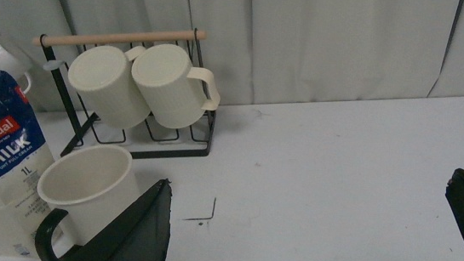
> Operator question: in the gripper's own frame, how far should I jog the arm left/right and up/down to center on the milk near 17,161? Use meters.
0.255 left, 0.143 down
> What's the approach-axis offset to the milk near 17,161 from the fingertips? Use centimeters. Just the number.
18.0
